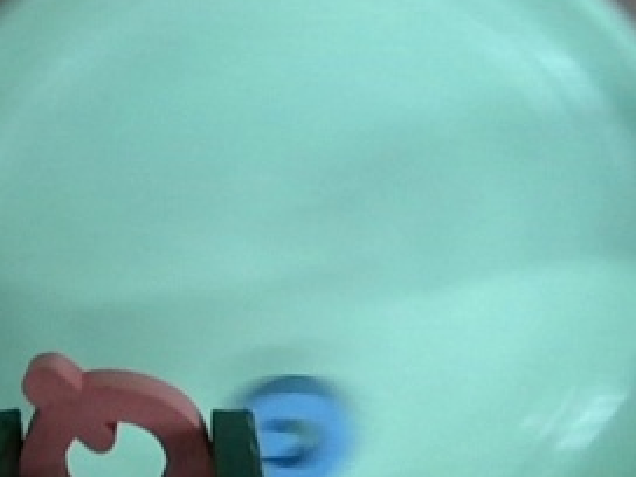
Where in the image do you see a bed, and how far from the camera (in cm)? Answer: No bed in view.
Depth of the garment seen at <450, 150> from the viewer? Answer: Not visible.
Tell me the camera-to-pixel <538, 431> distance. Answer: 25.6 centimetres.
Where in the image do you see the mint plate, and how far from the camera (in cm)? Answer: <403, 125>, 22.3 centimetres
